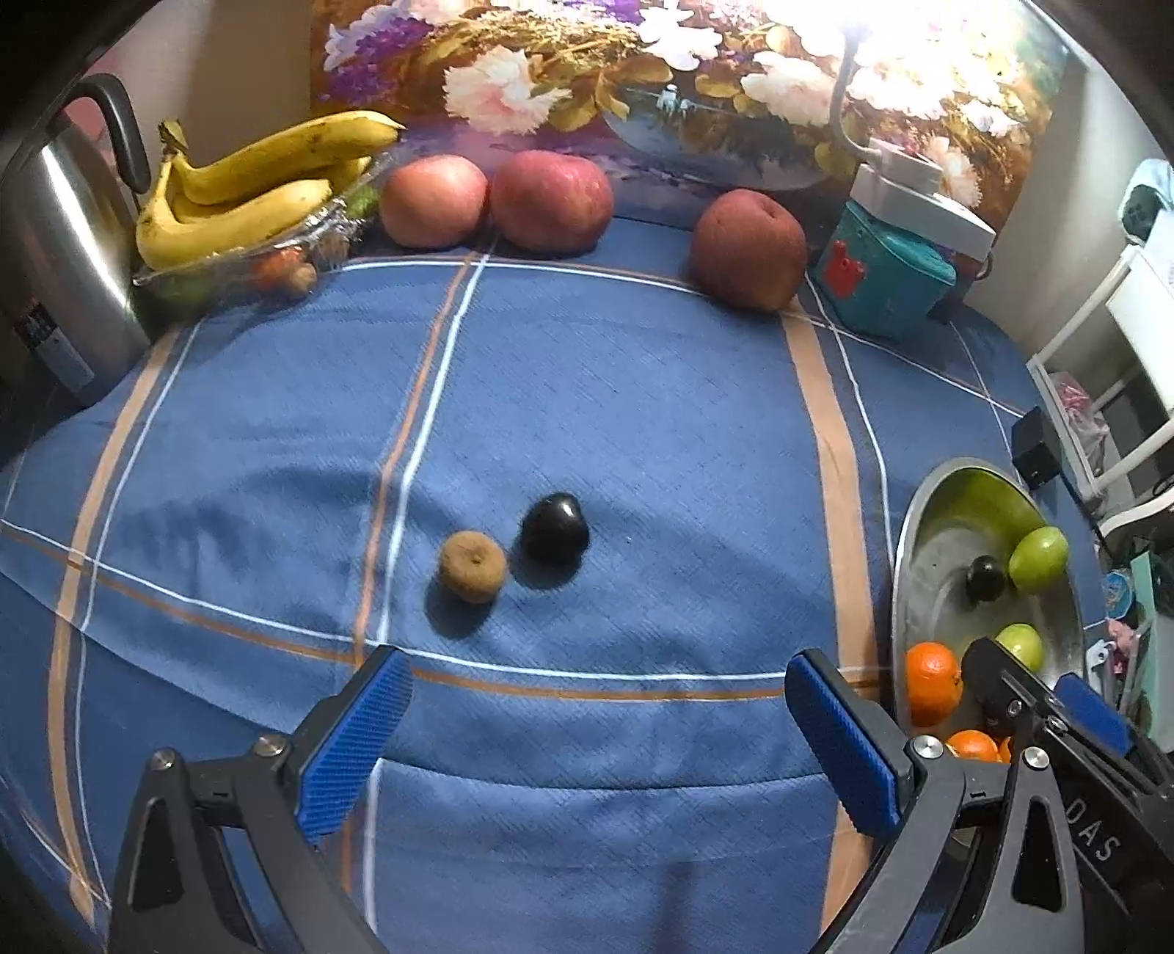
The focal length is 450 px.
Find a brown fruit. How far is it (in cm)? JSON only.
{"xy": [470, 568], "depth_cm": 15.2}
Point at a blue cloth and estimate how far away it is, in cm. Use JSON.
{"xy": [596, 773], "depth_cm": 14.6}
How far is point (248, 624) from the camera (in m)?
0.145
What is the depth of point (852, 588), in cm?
18.8
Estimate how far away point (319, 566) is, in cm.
16.0
